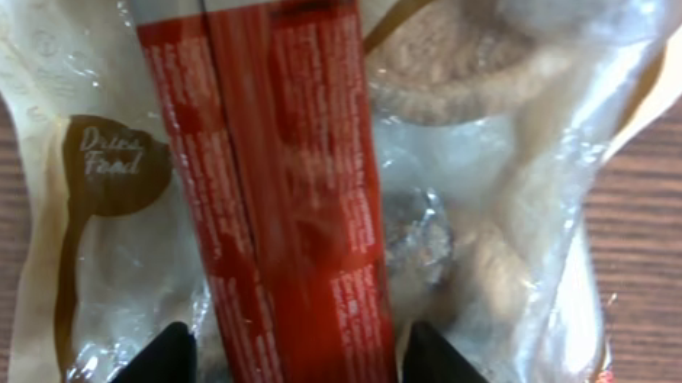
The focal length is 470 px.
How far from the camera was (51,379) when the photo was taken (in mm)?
91

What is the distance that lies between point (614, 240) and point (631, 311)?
21 millimetres

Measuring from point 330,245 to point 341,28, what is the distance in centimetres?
3.0

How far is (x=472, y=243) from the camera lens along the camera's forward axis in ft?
0.307

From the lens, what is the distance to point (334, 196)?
0.067m

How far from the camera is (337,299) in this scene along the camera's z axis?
0.071 m

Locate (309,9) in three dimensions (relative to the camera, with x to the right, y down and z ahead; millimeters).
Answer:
(-4, -23, 60)

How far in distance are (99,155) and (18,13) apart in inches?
1.13

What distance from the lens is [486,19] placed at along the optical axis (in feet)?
0.279

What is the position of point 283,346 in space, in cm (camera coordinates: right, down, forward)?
(-0.9, 2.3, 7.1)

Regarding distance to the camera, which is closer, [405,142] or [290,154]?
[290,154]

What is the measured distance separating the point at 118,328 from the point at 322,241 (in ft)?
0.159

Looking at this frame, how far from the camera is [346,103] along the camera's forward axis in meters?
0.066

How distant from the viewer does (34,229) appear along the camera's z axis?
0.094m

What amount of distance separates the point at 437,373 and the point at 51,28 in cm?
8.7

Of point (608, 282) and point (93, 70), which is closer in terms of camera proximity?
point (93, 70)

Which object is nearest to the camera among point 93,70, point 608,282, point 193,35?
point 193,35

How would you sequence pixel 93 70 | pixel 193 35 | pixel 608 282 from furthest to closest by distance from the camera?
pixel 608 282, pixel 93 70, pixel 193 35

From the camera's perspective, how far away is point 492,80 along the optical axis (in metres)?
0.089

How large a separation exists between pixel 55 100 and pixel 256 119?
48mm

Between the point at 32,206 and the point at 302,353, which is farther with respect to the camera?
the point at 32,206

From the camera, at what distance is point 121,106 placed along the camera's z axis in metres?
0.083

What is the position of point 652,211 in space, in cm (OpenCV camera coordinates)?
(7.0, 0.4, 11.3)
